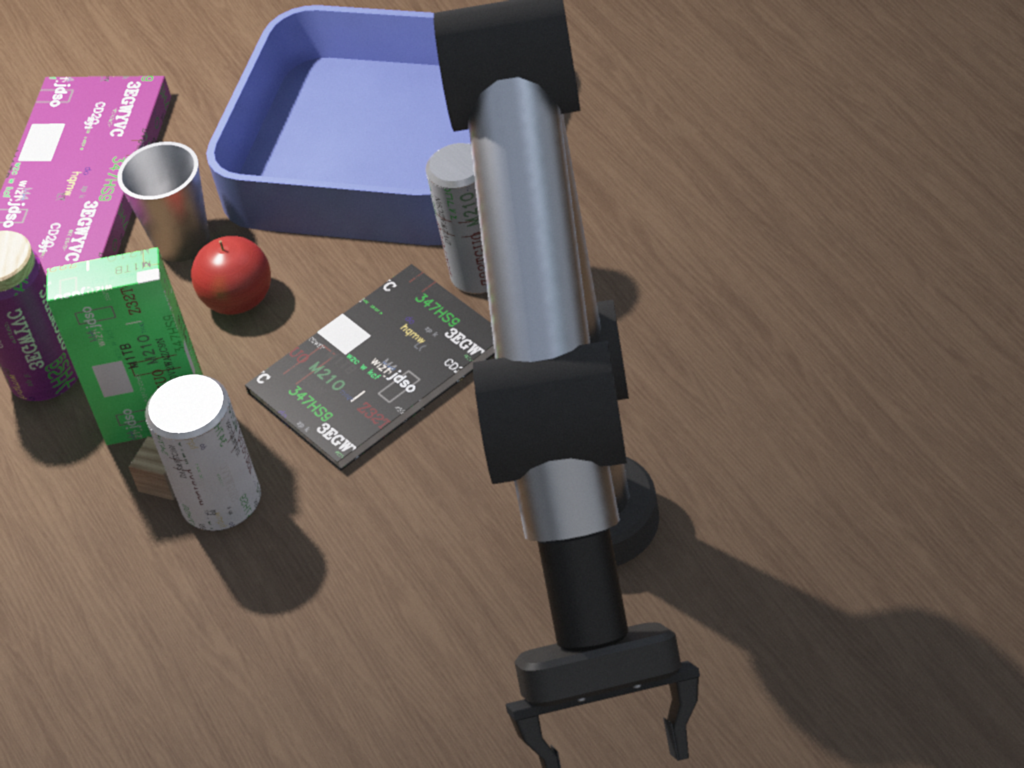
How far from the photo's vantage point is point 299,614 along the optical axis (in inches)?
75.98

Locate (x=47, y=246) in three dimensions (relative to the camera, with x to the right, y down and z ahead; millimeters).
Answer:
(-412, -122, 2208)

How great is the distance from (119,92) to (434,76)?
0.971ft

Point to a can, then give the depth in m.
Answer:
(203, 452), 1.923 m

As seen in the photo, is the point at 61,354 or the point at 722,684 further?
the point at 61,354

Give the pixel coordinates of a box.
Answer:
(121, 336)

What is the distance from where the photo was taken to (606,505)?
1.443 meters

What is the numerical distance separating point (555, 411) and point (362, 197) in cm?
77.4

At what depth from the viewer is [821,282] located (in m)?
2.083

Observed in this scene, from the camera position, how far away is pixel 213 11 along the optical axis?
243.8 centimetres

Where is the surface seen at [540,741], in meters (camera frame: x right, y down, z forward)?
(0.017, 0.209, 1.456)

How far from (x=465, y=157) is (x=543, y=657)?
69.0 cm

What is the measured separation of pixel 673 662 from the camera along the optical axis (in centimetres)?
145.8

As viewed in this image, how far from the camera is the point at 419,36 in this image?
90.92 inches

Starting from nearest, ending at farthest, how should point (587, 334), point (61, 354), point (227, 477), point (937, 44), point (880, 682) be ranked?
point (587, 334)
point (880, 682)
point (227, 477)
point (61, 354)
point (937, 44)

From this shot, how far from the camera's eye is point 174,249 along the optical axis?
2.196m

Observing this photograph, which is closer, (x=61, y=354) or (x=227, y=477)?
(x=227, y=477)

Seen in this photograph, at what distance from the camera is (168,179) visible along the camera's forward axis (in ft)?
7.242

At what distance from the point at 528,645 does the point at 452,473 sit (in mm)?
186
